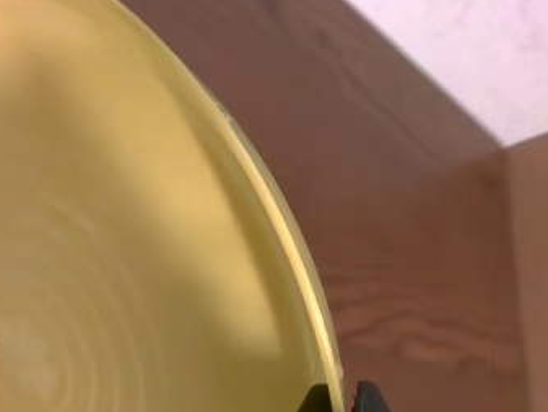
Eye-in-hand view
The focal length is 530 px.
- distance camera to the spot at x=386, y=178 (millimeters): 501
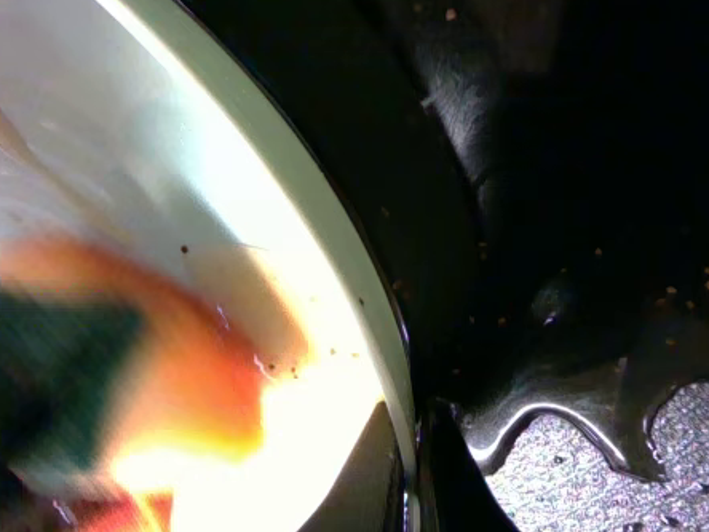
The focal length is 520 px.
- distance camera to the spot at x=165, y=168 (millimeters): 92
